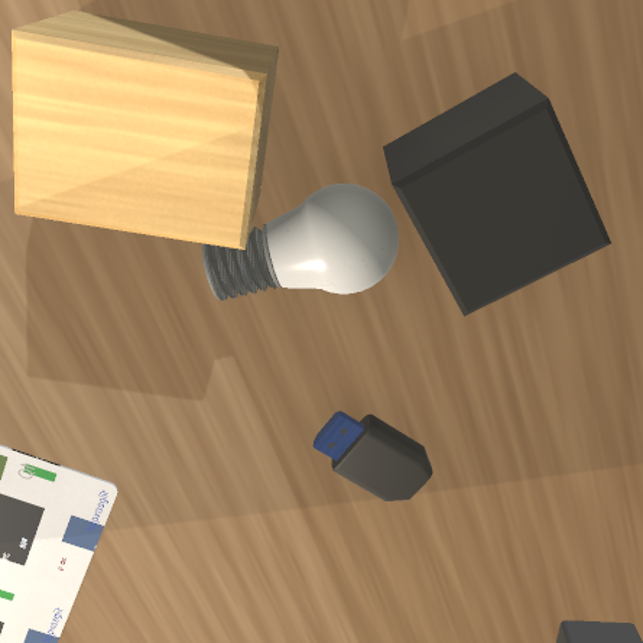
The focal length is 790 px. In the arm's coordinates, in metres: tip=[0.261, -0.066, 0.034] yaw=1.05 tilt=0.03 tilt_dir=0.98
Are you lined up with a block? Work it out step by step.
Block: pixel (140, 127)
Going straight down, the gripper lands at: (288, 279)
Gap right in the picture ≈ -0.028 m
Gap up in the picture ≈ 0.041 m
Picture right, in the arm's axes = (cos(yaw), sin(yaw)) = (cos(1.05), sin(1.05)) = (0.498, 0.867)
Picture up, in the arm's axes = (-sin(yaw), cos(yaw)) = (-0.867, 0.498)
Move = gap right × picture right + gap up × picture up = -0.028 × (0.498, 0.867) + 0.041 × (-0.867, 0.498) = (-0.049, -0.004) m
Goal = tip + move = (0.261, -0.066) + (-0.049, -0.004) = (0.212, -0.070) m
Length of the move = √((-0.049)² + (-0.004)²) = 0.049 m
Lined up (within 0.02 m)? 0.049 ≥ 0.02, so no
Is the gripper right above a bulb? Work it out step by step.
Bulb: pixel (311, 247)
Going straight down, the gripper lands at: (288, 279)
Gap right in the picture ≈ 0.006 m
Gap up in the picture ≈ 0.010 m
Picture right, in the arm's axes = (cos(yaw), sin(yaw)) = (cos(1.05), sin(1.05)) = (0.498, 0.867)
Picture up, in the arm's axes = (-sin(yaw), cos(yaw)) = (-0.867, 0.498)
Move = gap right × picture right + gap up × picture up = 0.006 × (0.498, 0.867) + 0.010 × (-0.867, 0.498) = (-0.006, 0.010) m
Goal = tip + move = (0.261, -0.066) + (-0.006, 0.010) = (0.255, -0.056) m
Length of the move = √((-0.006)² + 0.010²) = 0.012 m
Lined up (within 0.02 m)? 0.012 < 0.02, so yes
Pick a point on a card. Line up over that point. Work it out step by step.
Card: pixel (7, 542)
Going straight down, the gripper lands at: (288, 279)
Gap right in the picture ≈ -0.094 m
Gap up in the picture ≈ -0.106 m
Picture right, in the arm's axes = (cos(yaw), sin(yaw)) = (cos(1.05), sin(1.05)) = (0.498, 0.867)
Picture up, in the arm's axes = (-sin(yaw), cos(yaw)) = (-0.867, 0.498)
Move = gap right × picture right + gap up × picture up = -0.094 × (0.498, 0.867) + (-0.106) × (-0.867, 0.498) = (0.045, -0.134) m
Goal = tip + move = (0.261, -0.066) + (0.045, -0.134) = (0.306, -0.200) m
Length of the move = √(0.045² + (-0.134)²) = 0.141 m
Lined up before moving (within 0.02 m)? 0.141 ≥ 0.02, so no
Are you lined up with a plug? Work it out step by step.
Plug: pixel (374, 455)
Going straight down, the gripper lands at: (288, 279)
Gap right in the picture ≈ 0.025 m
Gap up in the picture ≈ -0.060 m
Picture right, in the arm's axes = (cos(yaw), sin(yaw)) = (cos(1.05), sin(1.05)) = (0.498, 0.867)
Picture up, in the arm's axes = (-sin(yaw), cos(yaw)) = (-0.867, 0.498)
Move = gap right × picture right + gap up × picture up = 0.025 × (0.498, 0.867) + (-0.060) × (-0.867, 0.498) = (0.064, -0.008) m
Goal = tip + move = (0.261, -0.066) + (0.064, -0.008) = (0.325, -0.074) m
Length of the move = √(0.064² + (-0.008)²) = 0.064 m
Lined up (within 0.02 m)? 0.064 ≥ 0.02, so no
